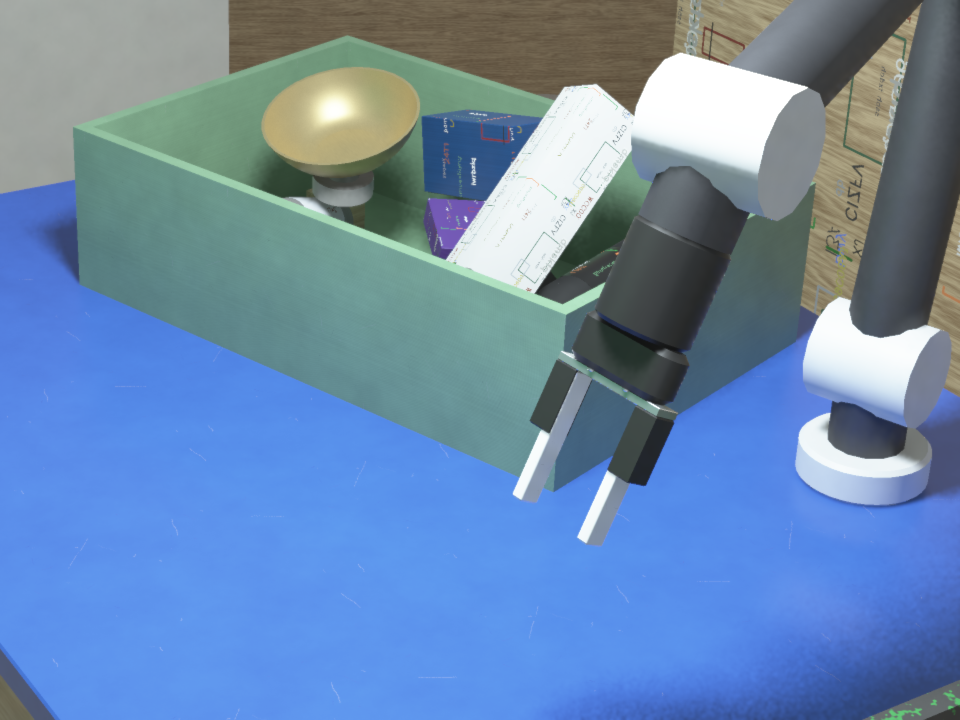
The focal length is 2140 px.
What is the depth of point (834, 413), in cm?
185.1
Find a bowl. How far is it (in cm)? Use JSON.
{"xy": [341, 121], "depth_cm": 219.8}
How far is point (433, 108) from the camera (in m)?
2.303
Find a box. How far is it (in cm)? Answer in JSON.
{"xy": [471, 150], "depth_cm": 209.3}
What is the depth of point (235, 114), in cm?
224.3
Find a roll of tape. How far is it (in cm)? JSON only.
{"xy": [344, 189], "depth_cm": 212.7}
